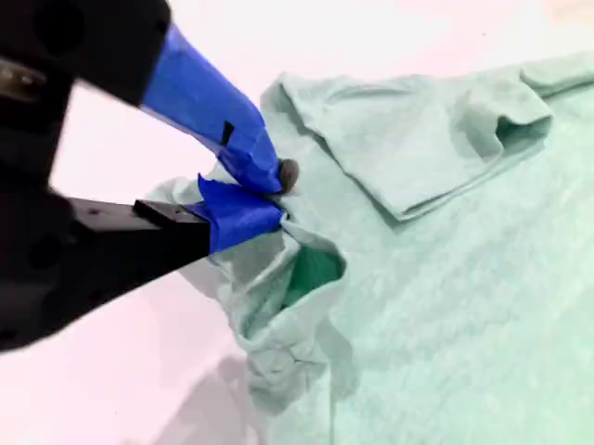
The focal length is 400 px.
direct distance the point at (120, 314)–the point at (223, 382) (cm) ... 8.8
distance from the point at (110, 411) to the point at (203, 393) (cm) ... 4.4
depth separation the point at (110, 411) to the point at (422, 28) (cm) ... 20.6
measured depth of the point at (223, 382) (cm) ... 16.7
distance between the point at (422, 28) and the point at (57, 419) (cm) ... 41.2
